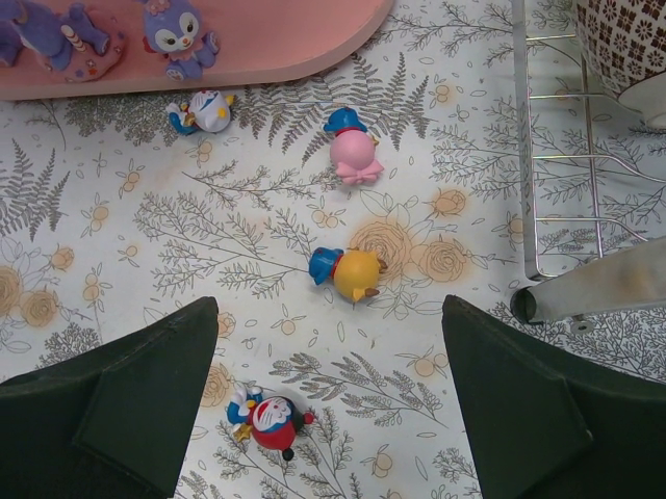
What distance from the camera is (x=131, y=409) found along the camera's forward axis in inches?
3.37

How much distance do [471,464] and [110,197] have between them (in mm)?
309

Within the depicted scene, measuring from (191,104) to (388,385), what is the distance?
0.763 feet

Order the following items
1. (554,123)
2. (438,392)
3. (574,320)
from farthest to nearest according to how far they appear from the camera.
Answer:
1. (554,123)
2. (438,392)
3. (574,320)

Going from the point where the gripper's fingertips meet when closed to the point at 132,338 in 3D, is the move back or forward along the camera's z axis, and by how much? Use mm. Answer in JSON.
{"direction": "back", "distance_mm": 49}

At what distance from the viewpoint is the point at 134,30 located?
0.305m

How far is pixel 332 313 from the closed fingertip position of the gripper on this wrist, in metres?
0.116

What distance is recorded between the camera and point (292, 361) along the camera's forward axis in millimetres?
261

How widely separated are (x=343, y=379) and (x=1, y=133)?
35.1 centimetres

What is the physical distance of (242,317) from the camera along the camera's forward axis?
27.3cm

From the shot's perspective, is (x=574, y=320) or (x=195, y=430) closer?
(x=574, y=320)

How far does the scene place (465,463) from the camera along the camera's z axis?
23.2 cm

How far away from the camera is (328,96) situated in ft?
0.983

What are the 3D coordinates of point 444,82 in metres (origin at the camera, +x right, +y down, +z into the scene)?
(0.079, -0.121, 0.287)

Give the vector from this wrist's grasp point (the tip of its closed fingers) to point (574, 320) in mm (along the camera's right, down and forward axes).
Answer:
(107, 10, 29)

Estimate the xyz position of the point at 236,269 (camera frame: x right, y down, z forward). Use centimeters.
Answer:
(-6.6, 1.1, 28.1)

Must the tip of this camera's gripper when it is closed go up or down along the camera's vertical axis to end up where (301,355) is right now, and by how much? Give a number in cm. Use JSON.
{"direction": "down", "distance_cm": 4.5}

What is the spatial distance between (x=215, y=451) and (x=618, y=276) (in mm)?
239

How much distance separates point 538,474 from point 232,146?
281 mm

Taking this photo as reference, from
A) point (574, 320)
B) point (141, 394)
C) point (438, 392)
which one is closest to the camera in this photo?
point (141, 394)

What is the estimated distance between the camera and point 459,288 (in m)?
0.254

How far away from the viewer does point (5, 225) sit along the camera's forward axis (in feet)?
1.053

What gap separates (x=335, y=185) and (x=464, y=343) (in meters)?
0.180

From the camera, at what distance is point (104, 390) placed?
75mm

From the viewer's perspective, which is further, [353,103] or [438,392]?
[353,103]

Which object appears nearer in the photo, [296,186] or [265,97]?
[296,186]

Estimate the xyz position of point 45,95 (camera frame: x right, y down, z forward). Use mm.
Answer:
(-232, -128, 326)
